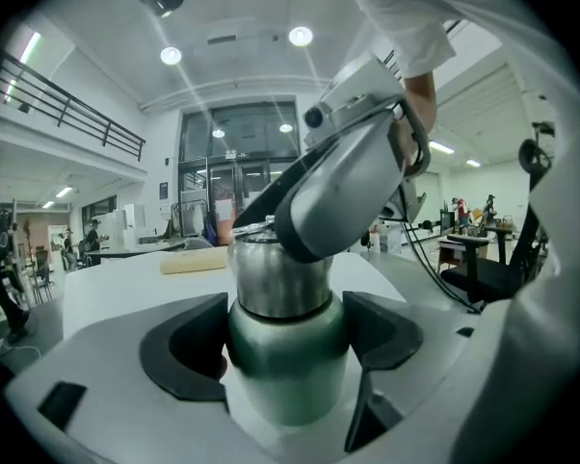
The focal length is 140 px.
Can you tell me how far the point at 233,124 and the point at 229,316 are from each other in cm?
462.4

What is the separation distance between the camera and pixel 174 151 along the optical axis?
2835mm

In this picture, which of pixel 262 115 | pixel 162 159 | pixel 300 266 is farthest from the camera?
pixel 262 115

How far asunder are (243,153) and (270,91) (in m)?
1.891

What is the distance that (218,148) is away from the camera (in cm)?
326.2

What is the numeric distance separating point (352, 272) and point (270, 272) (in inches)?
13.02

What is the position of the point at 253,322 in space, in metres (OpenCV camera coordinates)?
(-0.018, 0.047, 0.068)

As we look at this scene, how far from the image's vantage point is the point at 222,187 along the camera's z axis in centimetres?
334.9

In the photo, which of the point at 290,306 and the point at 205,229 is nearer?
the point at 290,306

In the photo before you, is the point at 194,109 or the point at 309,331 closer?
the point at 309,331

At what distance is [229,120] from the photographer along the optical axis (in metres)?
3.223

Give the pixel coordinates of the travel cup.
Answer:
(286, 380)

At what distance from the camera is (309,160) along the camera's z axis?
0.116m

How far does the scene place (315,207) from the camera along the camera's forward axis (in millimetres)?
39

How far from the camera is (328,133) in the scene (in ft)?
0.353

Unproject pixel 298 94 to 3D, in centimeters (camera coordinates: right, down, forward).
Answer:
(25.1, -371.2, 300.0)

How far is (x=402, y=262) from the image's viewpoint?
235.5cm

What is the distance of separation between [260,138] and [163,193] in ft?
9.571
